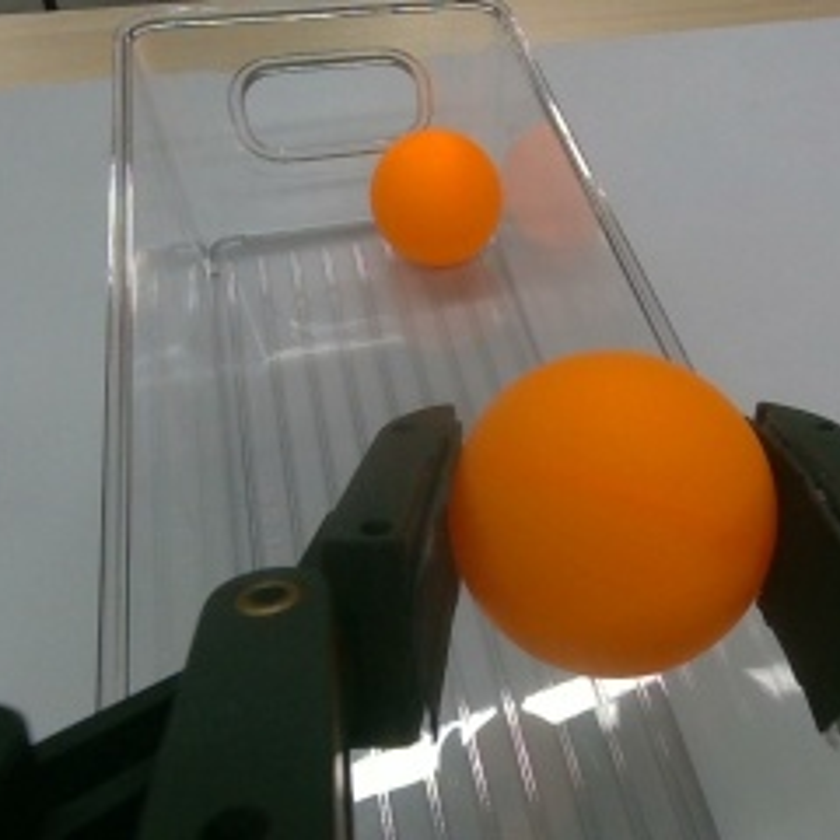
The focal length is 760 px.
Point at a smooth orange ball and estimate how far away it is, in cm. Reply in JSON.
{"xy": [610, 498], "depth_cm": 6.9}
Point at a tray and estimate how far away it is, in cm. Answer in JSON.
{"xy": [288, 337], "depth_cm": 23.0}
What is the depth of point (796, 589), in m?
0.08
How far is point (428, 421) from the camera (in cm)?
9.9
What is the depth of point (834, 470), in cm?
7.9
